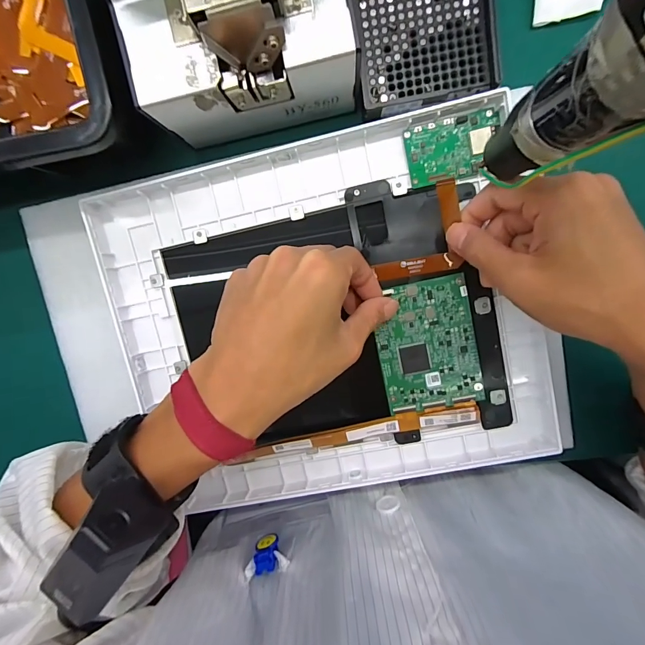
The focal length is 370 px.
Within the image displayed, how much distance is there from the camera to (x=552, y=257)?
0.624 feet

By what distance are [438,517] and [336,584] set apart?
0.094m

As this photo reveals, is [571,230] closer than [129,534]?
No

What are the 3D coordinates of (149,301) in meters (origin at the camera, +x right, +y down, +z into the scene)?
(-0.135, -0.017, 0.290)

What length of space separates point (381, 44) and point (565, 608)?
0.368 m

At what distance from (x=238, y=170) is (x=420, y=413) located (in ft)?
0.735

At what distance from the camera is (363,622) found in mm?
202

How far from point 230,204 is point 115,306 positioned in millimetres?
117

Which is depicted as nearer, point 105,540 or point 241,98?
point 105,540

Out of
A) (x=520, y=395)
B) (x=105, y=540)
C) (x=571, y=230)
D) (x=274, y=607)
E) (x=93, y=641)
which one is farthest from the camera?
(x=520, y=395)

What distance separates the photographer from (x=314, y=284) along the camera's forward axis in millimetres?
196

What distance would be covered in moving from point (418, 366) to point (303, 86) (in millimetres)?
198

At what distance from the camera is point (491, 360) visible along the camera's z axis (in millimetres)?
275

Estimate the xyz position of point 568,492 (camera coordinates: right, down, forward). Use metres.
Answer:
(0.181, 0.125, 0.273)

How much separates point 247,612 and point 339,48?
0.339 metres

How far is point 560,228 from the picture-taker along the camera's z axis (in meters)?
0.186

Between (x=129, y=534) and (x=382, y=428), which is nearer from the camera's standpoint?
(x=129, y=534)

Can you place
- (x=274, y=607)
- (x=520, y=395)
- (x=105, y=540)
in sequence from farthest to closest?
(x=520, y=395) > (x=274, y=607) > (x=105, y=540)

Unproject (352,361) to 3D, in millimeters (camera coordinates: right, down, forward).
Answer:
(18, 23, 222)

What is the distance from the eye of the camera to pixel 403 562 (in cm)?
23.5

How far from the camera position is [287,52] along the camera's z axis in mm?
194

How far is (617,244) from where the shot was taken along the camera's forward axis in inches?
7.11

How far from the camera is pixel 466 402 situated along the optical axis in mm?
273
